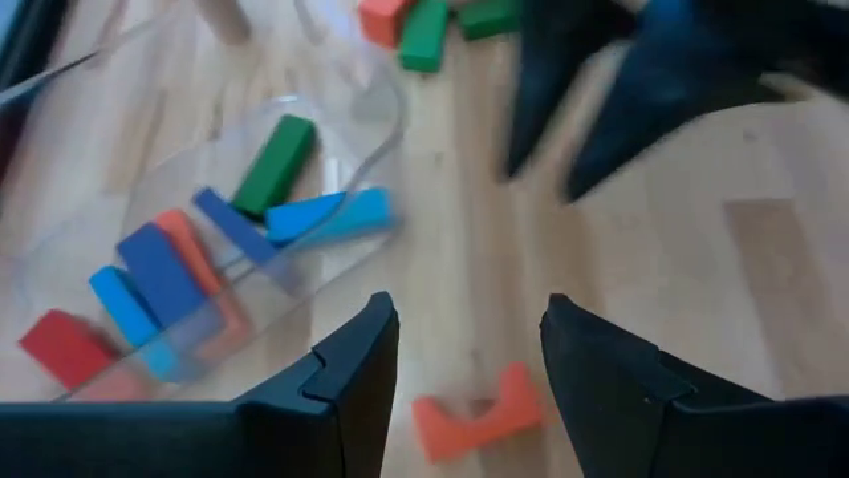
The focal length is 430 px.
Input: Give the depth of the green bar at (263, 191) relative to the camera. Use centimeters. Leave out the unit.
Output: 27.2
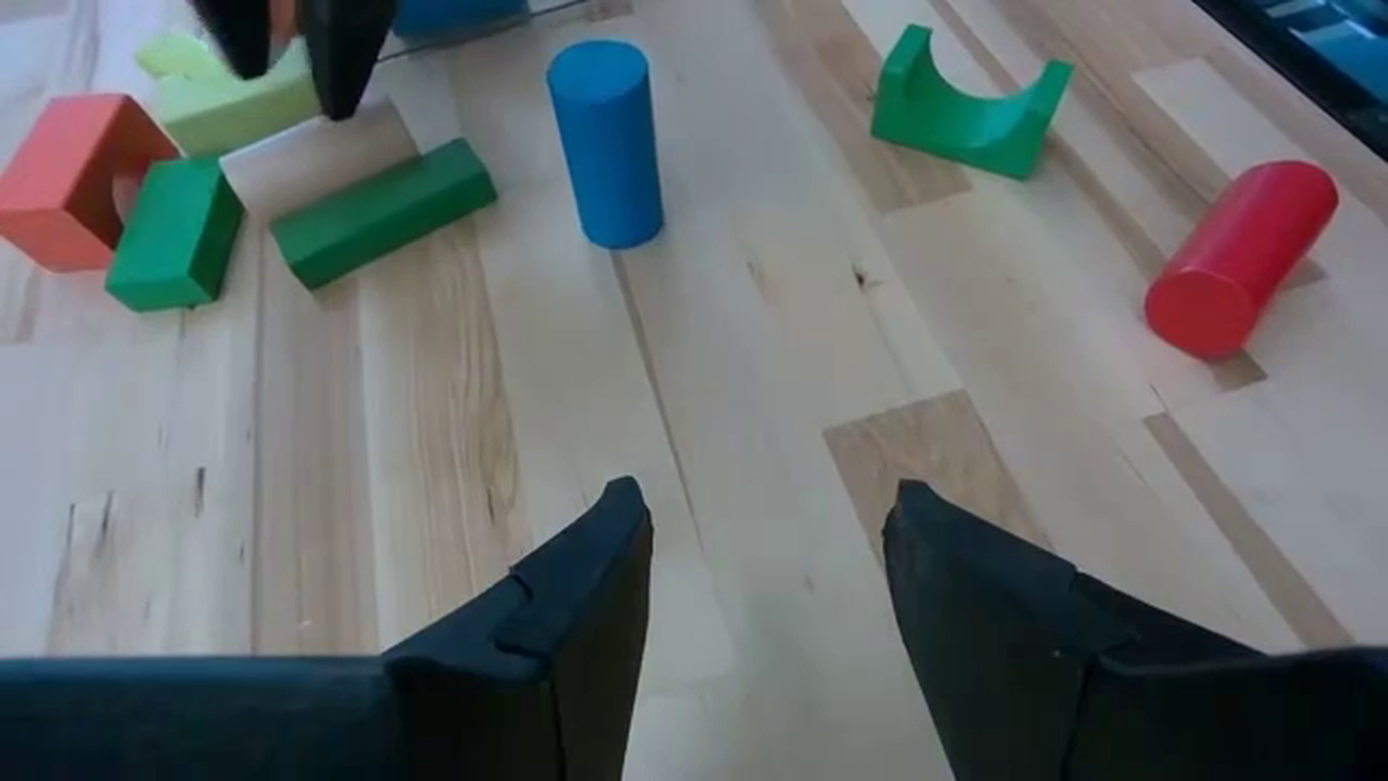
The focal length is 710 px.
Input: Give the depth of the green arch relative to the camera. Use centimeters. Leave out the unit.
Output: 25.2
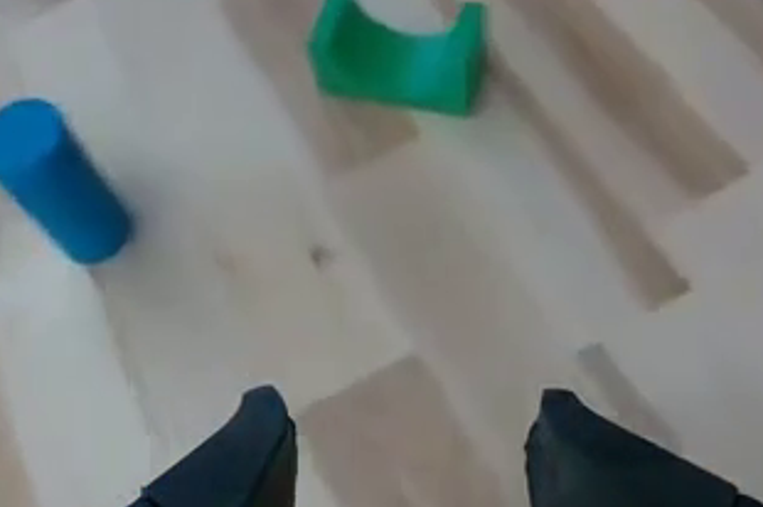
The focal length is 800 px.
Input: Give the depth of the blue cylinder at (35, 161) relative to the camera. Use centimeters. Leave out the unit.
Output: 24.2
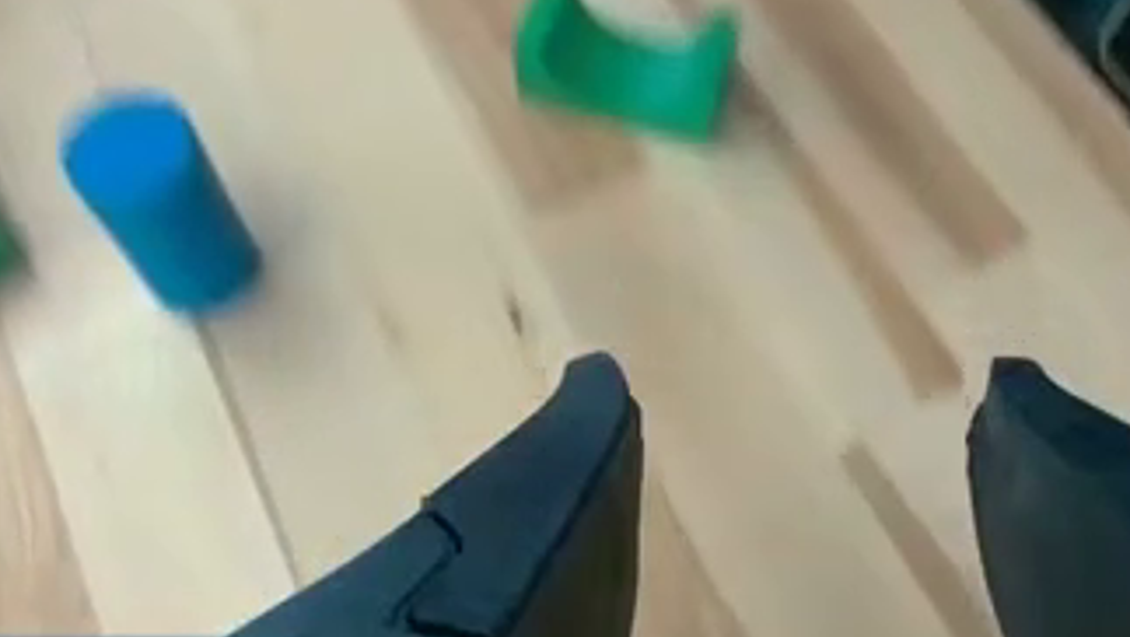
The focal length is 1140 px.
Input: Give the depth of the blue cylinder at (145, 180) relative to the camera. Use centimeters. Leave out the unit.
Output: 25.3
